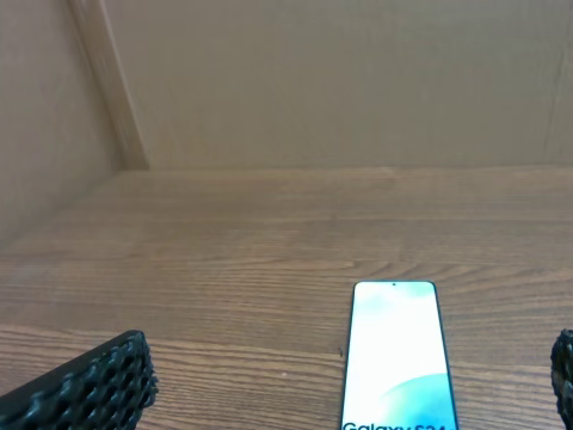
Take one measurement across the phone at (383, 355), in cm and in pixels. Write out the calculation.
True size ≈ 7.2 cm
Edges: (347, 355), (445, 355)
Size in the image = 445 - 347 = 98 px
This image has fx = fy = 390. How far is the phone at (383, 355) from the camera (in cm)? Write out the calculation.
Distance from the camera = focal length × true size / size in the image = 390 × 7.2 / 98 = 28.7 cm
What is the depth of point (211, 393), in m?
0.285
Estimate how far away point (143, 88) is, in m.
0.638
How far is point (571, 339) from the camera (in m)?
0.087
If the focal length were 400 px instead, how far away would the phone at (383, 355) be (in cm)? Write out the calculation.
Distance from the camera = focal length × true size / size in the image = 400 × 7.2 / 98 = 29.4 cm
